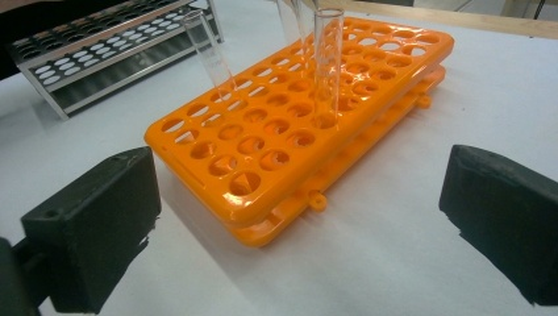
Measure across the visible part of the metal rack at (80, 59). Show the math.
Actual size ~ 23.9 cm
Edges: (31, 84), (215, 15)
Apparent size = sqrt((215 - 31)**2 + (84 - 15)**2) = 197 px
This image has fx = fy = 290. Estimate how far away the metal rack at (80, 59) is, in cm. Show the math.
Distance = focal length * actual size / apparent size = 290 * 23.9 / 197 = 35.2 cm
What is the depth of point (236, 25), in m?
0.481
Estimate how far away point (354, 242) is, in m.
0.177
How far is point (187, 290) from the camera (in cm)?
17.2
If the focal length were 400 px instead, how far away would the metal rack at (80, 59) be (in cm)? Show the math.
Distance = focal length * actual size / apparent size = 400 * 23.9 / 197 = 48.5 cm
